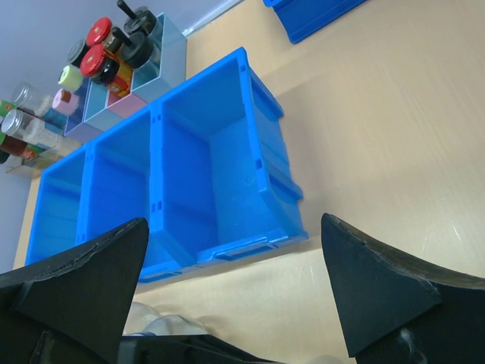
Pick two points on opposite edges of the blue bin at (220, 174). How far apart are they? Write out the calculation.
Actual size ~ 24.5 cm
Edges: (135, 113), (177, 275)
Apparent size = sqrt((177 - 135)**2 + (275 - 113)**2) = 167 px
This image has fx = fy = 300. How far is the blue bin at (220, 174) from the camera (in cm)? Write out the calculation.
Depth = focal length * actual size / apparent size = 300 * 24.5 / 167 = 44.0 cm
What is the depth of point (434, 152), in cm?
32.2
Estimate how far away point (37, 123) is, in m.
0.652
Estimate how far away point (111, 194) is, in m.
0.487
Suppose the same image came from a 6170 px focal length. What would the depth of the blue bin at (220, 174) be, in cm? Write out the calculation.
Depth = focal length * actual size / apparent size = 6170 * 24.5 / 167 = 905.2 cm
